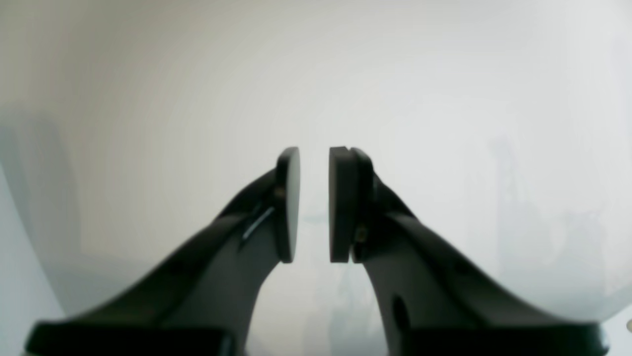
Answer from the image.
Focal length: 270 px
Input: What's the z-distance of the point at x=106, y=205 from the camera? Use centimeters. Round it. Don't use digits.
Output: fifty-three centimetres
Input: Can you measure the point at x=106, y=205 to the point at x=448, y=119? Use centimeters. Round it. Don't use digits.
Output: seventy-one centimetres
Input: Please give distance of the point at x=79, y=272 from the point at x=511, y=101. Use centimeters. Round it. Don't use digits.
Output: ninety-seven centimetres
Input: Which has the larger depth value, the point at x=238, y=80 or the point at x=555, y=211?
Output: the point at x=555, y=211
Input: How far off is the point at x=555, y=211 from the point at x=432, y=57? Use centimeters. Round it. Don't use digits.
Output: forty-four centimetres
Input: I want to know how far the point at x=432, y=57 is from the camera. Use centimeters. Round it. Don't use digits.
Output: fifty-three centimetres
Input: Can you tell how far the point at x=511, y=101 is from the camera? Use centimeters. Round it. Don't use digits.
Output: fifty-five centimetres
